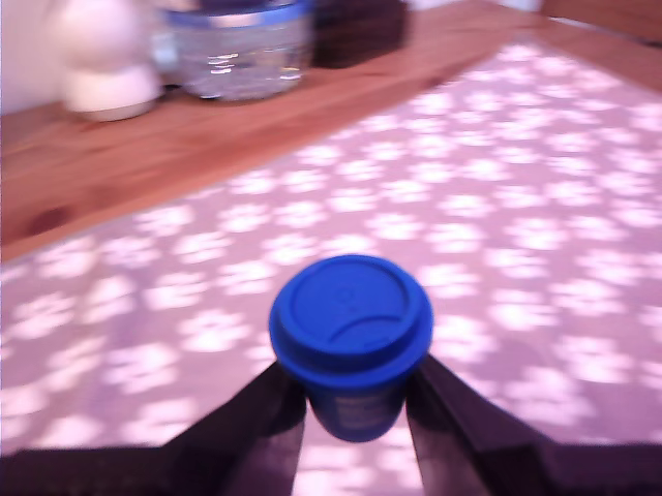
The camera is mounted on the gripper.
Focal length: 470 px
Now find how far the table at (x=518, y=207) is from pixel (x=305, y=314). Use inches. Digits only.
11.9
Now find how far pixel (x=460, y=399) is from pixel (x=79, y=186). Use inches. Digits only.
15.3
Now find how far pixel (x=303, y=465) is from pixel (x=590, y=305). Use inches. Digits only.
7.6
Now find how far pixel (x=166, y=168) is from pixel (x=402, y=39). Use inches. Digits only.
14.6
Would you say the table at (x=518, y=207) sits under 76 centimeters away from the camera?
yes
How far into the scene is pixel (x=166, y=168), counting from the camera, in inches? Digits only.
16.2
